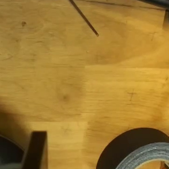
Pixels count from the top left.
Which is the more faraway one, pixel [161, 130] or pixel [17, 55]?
pixel [161, 130]
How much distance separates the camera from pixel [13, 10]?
~15.1 in
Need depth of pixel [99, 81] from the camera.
~17.3 in
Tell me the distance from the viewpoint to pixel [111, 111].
~18.0 in
